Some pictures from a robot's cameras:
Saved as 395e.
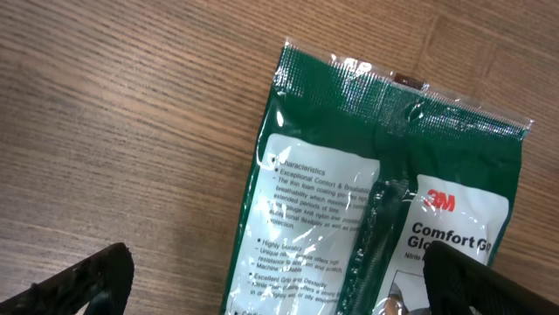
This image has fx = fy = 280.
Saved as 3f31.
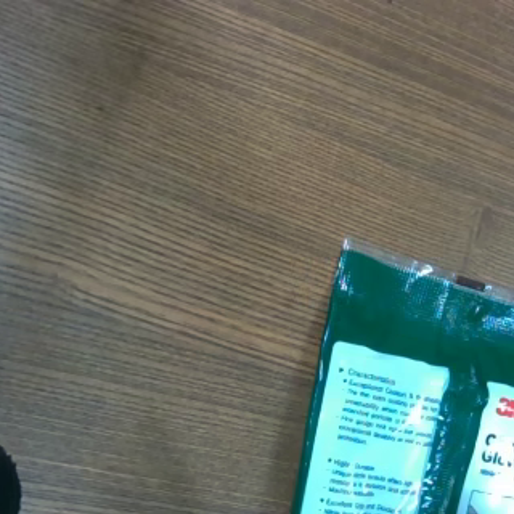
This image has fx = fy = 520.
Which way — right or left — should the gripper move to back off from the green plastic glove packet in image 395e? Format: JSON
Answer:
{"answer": "left"}
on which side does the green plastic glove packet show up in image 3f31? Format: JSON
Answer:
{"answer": "right"}
